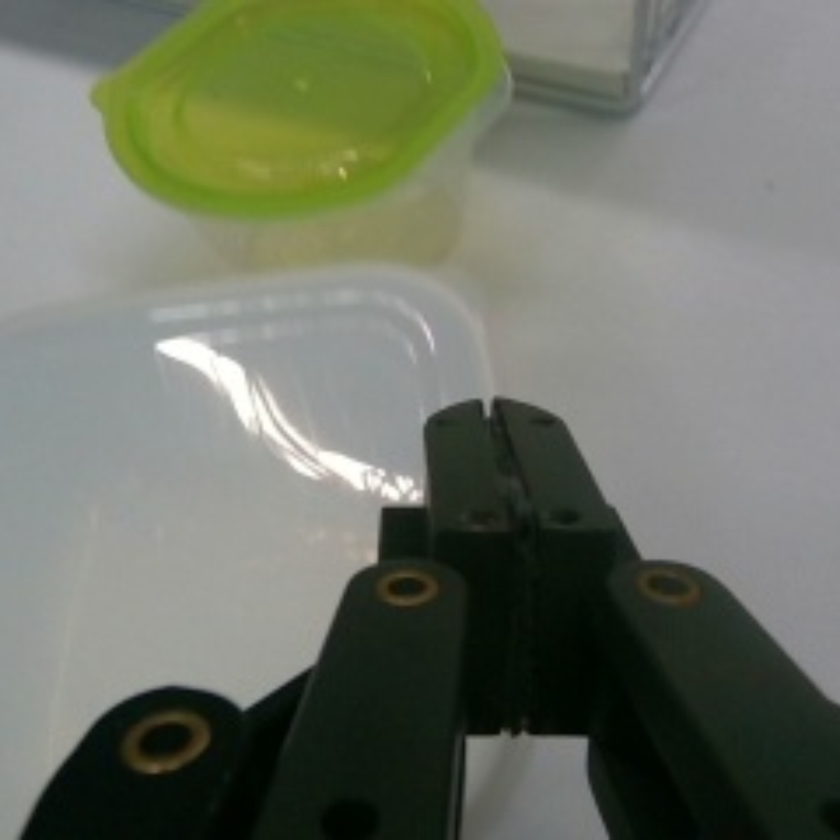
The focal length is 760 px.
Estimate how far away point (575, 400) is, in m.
0.212
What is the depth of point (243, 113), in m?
0.212
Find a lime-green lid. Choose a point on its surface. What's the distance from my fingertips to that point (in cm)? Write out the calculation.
Where the fingertips would meet: pixel (482, 463), depth ≈ 11.2 cm
Lime-green lid: pixel (292, 99), depth ≈ 21.4 cm
Ahead = object depth - fingertip depth = 21.4 - 11.2 = 10.2 cm
Right of the fingertips ≈ -4.5 cm
Down from the fingertips ≈ -9.7 cm
Distance = √(ahead² + right² + down²) = √(10.2² + (-4.5)² + (-9.7)²) = 14.8 cm
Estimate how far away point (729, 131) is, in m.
0.255
